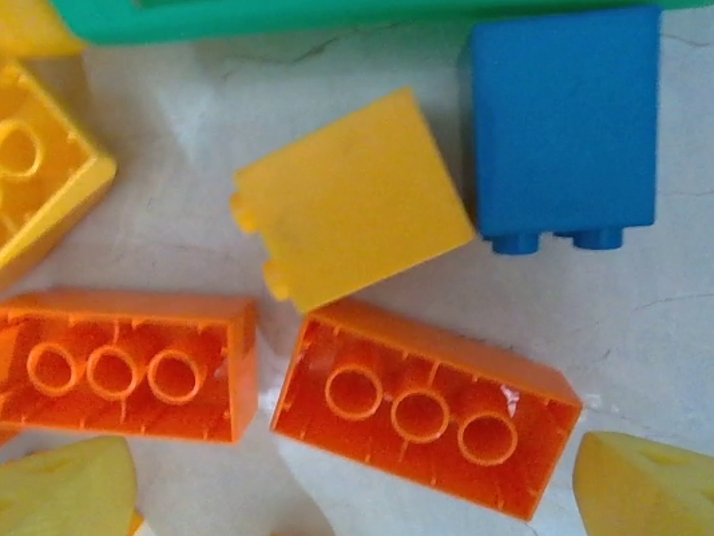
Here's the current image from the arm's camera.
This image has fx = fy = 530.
[request] please estimate depth for the green bin located at (324, 2)
[reply] 3.6in
[request] Let me know the depth of pixel (115, 444).
[reply] 3.4in
[request] Estimate depth: pixel (285, 424).
[reply] 4.9in
[request] If you stretched a string from pixel (166, 346) straight to the green bin located at (324, 2), how long would it be?
[reply] 3.5in
